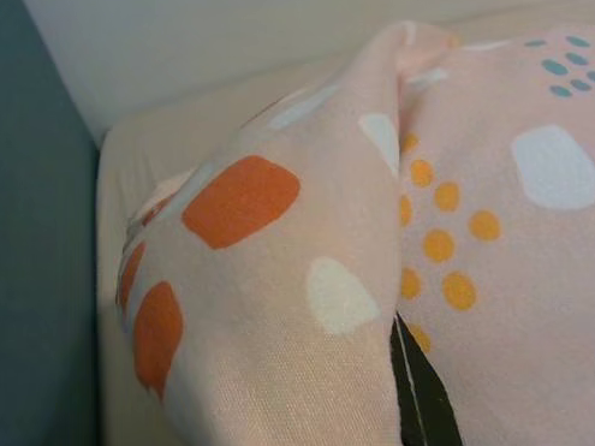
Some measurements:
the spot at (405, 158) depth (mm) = 116
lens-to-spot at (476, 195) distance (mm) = 107
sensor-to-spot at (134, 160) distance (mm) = 841
